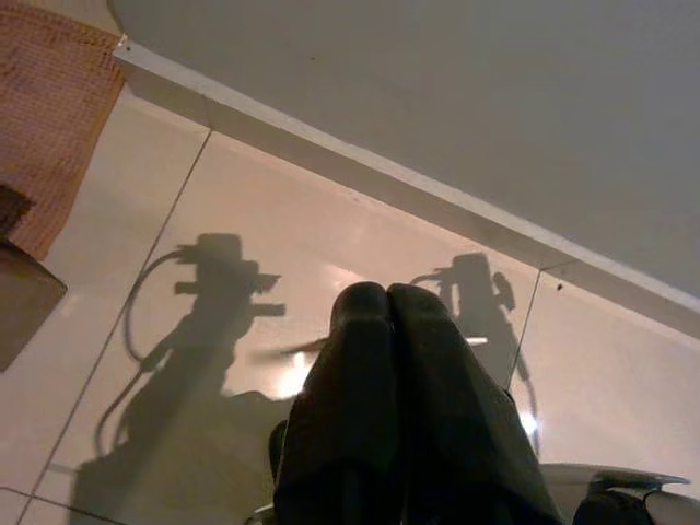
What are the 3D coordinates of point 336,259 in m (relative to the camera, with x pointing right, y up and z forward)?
(-0.028, 0.005, 0.674)

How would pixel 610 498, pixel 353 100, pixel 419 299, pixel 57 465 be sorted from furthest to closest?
1. pixel 57 465
2. pixel 353 100
3. pixel 610 498
4. pixel 419 299

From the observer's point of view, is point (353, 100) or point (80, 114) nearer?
point (353, 100)

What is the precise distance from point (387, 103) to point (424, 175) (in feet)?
0.497

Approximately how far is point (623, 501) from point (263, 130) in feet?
1.862

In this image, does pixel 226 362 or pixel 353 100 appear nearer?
pixel 353 100

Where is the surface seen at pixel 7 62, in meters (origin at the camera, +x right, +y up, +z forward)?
(-0.464, 0.269, 0.585)

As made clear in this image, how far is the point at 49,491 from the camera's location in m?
0.566

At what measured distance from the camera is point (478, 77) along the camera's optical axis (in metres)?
0.389

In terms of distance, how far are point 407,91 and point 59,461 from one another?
62.8 cm

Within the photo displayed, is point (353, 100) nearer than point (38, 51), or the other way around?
point (353, 100)

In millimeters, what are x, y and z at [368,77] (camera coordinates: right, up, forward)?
(14, 189, 446)

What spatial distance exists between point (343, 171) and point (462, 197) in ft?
0.566

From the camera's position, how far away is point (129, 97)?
64.7 cm

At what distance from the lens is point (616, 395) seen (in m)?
0.741

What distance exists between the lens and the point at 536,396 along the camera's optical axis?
71.4 centimetres

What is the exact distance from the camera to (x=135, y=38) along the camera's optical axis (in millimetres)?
531

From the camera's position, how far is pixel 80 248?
24.03 inches

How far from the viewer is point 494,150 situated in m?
0.486

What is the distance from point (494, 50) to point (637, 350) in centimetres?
63.8

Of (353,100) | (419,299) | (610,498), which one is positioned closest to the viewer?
(419,299)

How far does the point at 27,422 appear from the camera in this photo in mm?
571

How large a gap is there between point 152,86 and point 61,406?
447 millimetres
